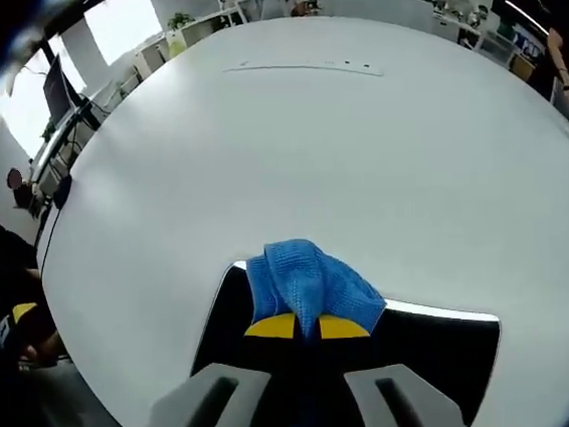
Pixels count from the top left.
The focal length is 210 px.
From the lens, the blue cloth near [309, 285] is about 4 inches away.
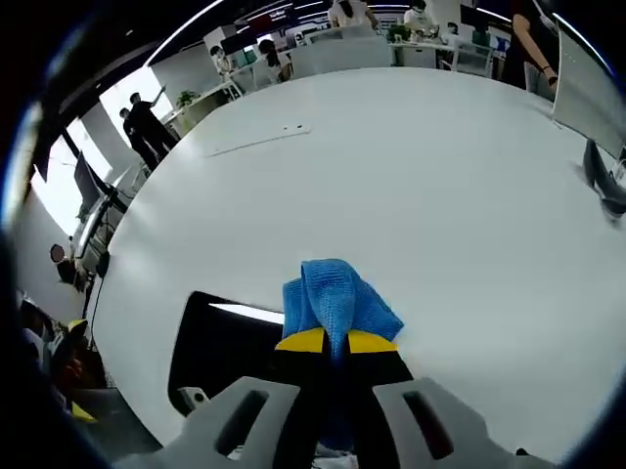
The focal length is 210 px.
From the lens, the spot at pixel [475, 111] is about 13 inches away.
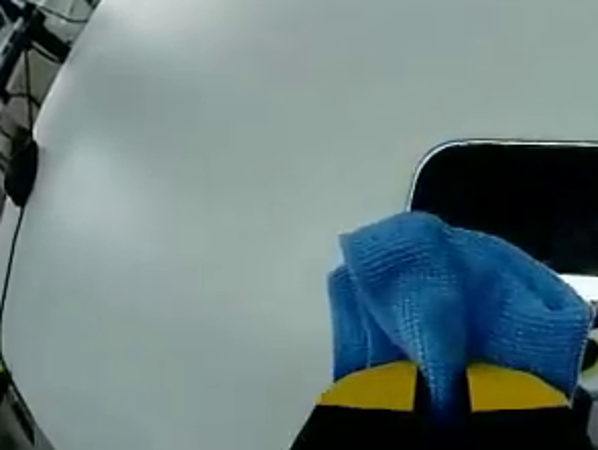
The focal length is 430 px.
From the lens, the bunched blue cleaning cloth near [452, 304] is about 4 inches away.
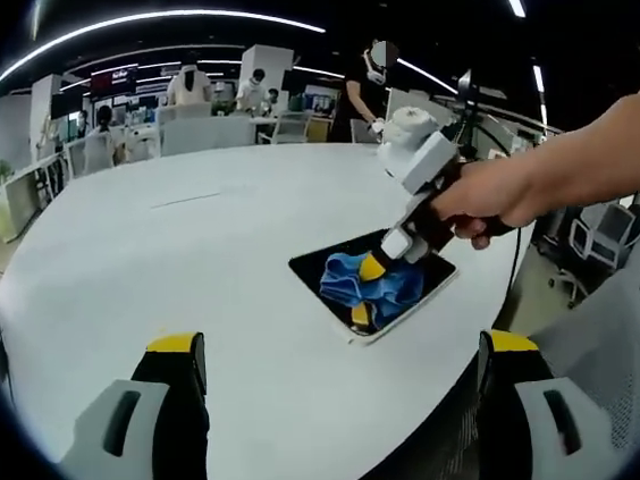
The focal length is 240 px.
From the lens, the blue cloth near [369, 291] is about 11 inches away.
